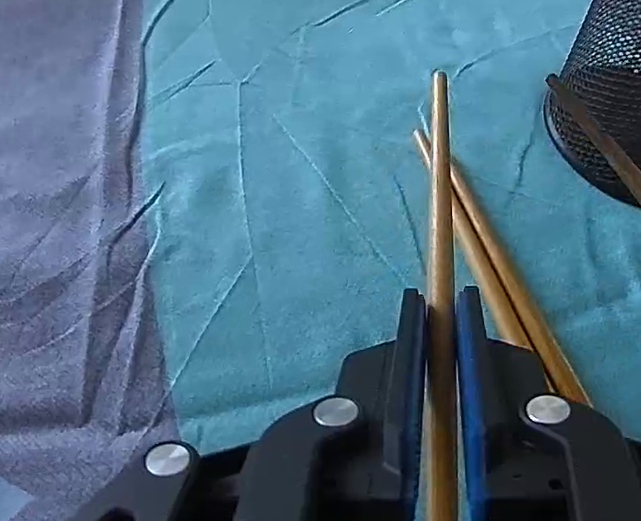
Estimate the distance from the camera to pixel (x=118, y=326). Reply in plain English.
The camera is separated from pixel (x=118, y=326) by 15.7 cm.

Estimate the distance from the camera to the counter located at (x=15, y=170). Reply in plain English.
The camera is separated from the counter located at (x=15, y=170) by 18.3 cm.

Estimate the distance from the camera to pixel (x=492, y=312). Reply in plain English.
The camera is separated from pixel (x=492, y=312) by 16.3 cm.

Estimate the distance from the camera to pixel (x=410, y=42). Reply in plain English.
The camera is separated from pixel (x=410, y=42) by 22.9 cm.

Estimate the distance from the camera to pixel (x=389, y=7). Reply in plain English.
The camera is separated from pixel (x=389, y=7) by 24.2 cm.

